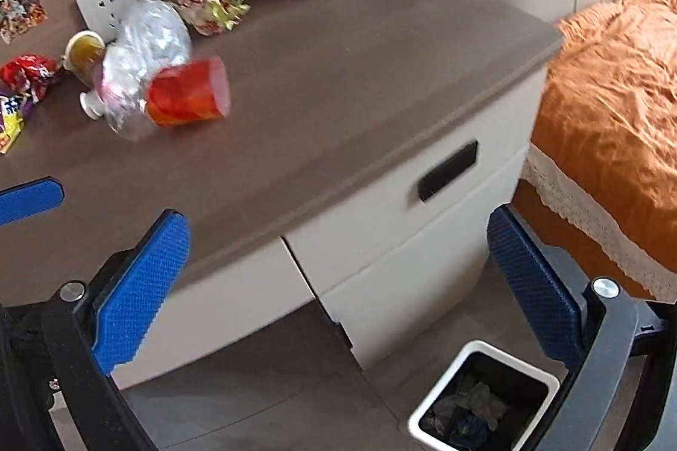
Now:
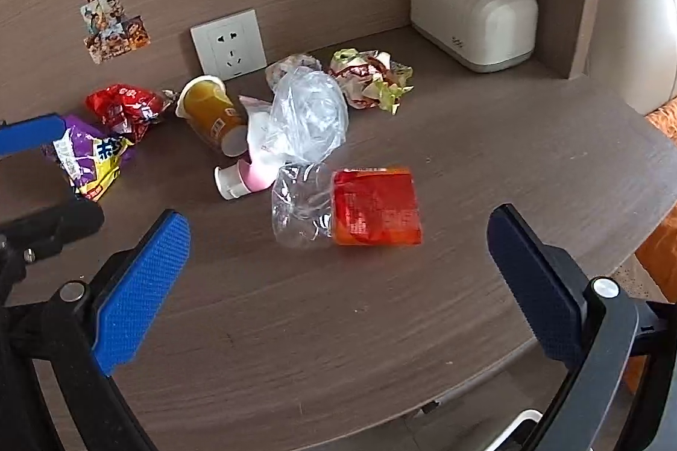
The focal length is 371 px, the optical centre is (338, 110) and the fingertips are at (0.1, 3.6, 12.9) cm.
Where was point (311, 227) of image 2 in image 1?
[146, 119]
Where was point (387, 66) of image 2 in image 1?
out of view
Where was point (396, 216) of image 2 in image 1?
[196, 89]
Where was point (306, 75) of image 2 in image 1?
[145, 4]
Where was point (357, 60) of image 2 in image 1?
out of view
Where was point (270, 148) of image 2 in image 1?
[119, 67]
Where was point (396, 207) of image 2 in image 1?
[197, 83]
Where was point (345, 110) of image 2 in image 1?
[184, 31]
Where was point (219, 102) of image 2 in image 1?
[93, 48]
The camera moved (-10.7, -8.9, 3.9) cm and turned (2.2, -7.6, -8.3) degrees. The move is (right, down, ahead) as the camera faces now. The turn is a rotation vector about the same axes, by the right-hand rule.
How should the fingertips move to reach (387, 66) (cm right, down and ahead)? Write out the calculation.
In image 1: out of view, so can't triangulate
Depth: about 37.0 cm
Right of the camera: about 5.0 cm
Down from the camera: about -4.5 cm
Offset = (right, down, depth) - fingertips = (5.0, -4.5, 37.0) - (0.1, 3.6, 12.9) = (4.9, -8.1, 24.1) cm
Between the fingers? no
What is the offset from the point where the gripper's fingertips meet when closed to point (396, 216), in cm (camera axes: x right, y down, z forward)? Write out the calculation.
In image 1: (196, 89)
Lens distortion: too large to triangulate
Depth: about 23.5 cm
Right of the camera: about 3.8 cm
Down from the camera: about 7.0 cm
Offset = (right, down, depth) - fingertips = (3.8, 7.0, 23.5) - (0.1, 3.6, 12.9) = (3.7, 3.4, 10.6) cm
Between the fingers? no
